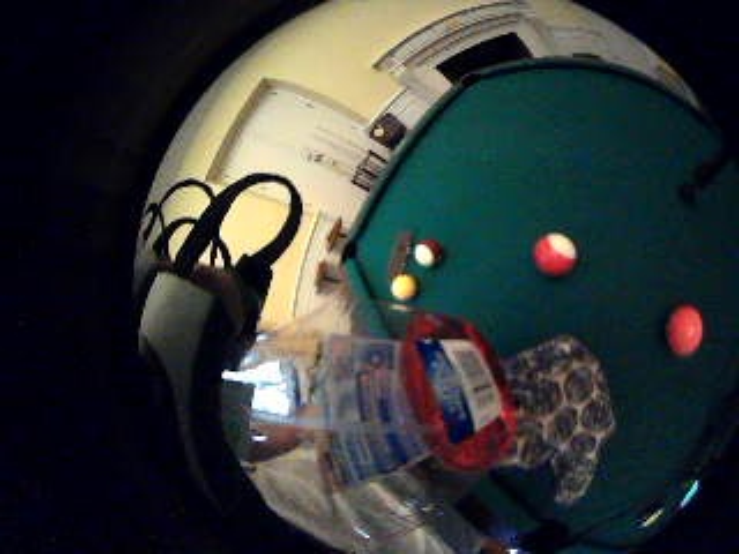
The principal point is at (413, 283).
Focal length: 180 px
Prompt: What depth would a depth sensor at the camera report for the point at (x=331, y=287)?
Options: 206.7 inches | 142.6 inches
Response: 142.6 inches

Prompt: What depth would a depth sensor at the camera report for the point at (x=518, y=236)?
Options: 6.3 inches | 3.7 inches | 10.9 inches | 2.1 inches
Response: 10.9 inches

Prompt: What depth would a depth sensor at the camera report for the point at (x=486, y=266)?
Options: 22.5 inches | 3.9 inches | 12.5 inches | 7.0 inches
Response: 12.5 inches

Prompt: What depth would a depth sensor at the camera report for the point at (x=319, y=222)?
Options: 140.3 inches | 78.3 inches | 43.7 inches | 251.4 inches
Response: 140.3 inches

